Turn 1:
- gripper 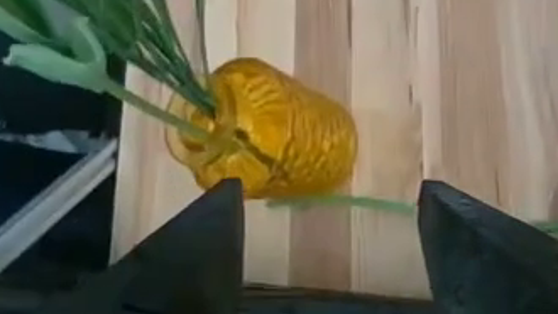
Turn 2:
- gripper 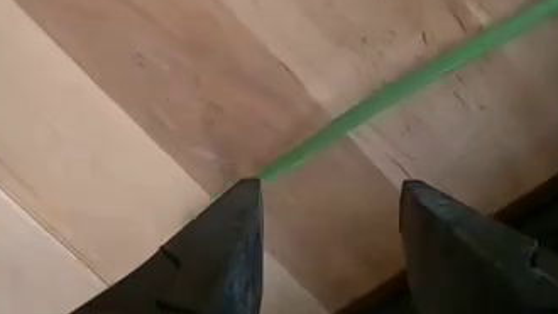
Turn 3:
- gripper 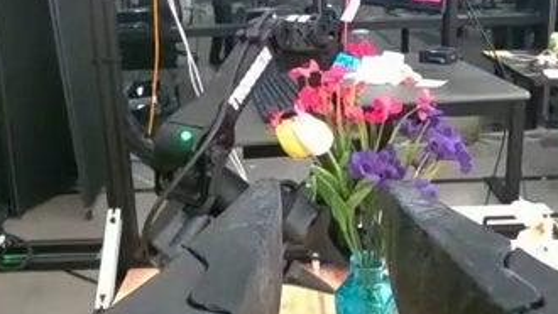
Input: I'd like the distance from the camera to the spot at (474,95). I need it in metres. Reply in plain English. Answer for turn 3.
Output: The camera is 1.333 meters from the spot at (474,95).
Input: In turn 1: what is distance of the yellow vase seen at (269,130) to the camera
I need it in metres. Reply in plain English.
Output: Roughly 0.260 meters.
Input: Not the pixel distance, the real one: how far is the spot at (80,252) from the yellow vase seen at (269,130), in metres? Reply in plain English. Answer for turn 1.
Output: About 0.258 meters.
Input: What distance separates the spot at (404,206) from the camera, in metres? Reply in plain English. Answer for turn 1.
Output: I'd say 0.291 meters.
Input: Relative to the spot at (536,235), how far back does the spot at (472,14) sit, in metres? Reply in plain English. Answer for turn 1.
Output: The spot at (472,14) is 0.199 meters farther back.
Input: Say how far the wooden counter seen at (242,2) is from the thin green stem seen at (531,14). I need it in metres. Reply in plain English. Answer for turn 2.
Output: Best guess: 0.070 meters.
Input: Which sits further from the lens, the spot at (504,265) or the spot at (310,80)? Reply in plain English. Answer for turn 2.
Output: My answer is the spot at (310,80).
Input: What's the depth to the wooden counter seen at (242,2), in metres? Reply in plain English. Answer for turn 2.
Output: It's about 0.135 meters away.
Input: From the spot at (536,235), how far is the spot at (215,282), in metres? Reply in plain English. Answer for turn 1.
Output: That's roughly 0.047 meters.
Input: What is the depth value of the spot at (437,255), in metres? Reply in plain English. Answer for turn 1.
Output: Roughly 0.096 meters from the viewpoint.
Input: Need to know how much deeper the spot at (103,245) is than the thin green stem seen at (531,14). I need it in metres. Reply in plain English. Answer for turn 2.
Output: The spot at (103,245) is farther by 0.054 meters.
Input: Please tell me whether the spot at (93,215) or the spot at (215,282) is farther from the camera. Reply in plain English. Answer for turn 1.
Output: My answer is the spot at (93,215).
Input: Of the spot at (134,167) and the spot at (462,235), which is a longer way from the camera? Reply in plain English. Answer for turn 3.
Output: The spot at (134,167), by depth.
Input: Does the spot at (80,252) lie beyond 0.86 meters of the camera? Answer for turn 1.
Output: No
